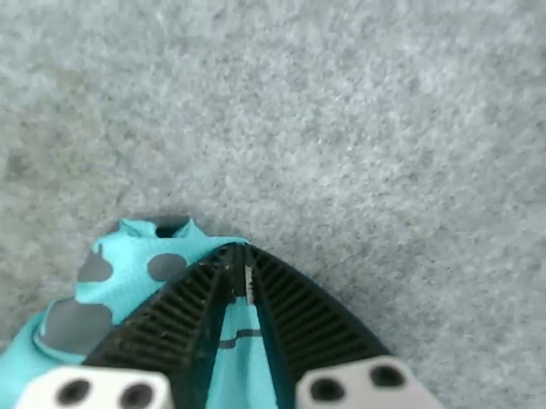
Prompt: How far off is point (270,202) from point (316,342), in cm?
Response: Approximately 4.4cm

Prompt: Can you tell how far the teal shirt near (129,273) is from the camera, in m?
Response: Approximately 0.111m

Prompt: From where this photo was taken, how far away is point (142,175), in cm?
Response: Approximately 11.4cm

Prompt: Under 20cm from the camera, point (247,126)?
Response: Yes

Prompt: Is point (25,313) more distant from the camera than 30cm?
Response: No

